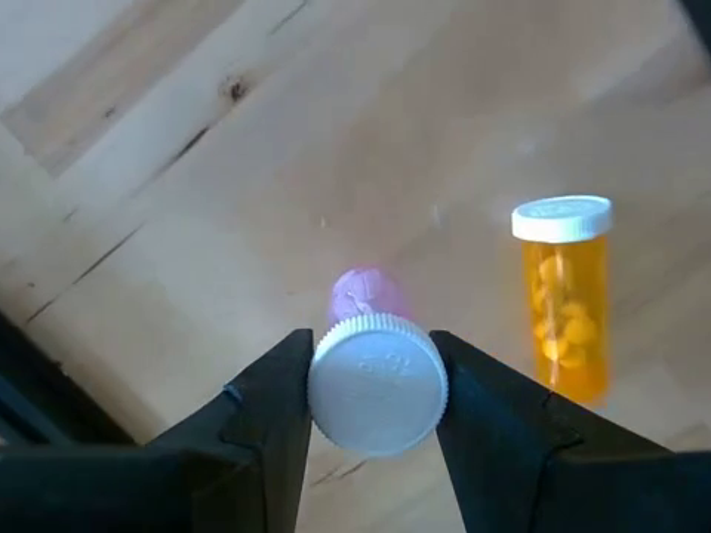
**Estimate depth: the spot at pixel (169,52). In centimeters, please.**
14.5

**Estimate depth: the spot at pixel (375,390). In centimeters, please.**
8.8

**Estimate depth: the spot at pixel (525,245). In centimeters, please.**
15.7

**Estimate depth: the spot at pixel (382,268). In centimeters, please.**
16.5

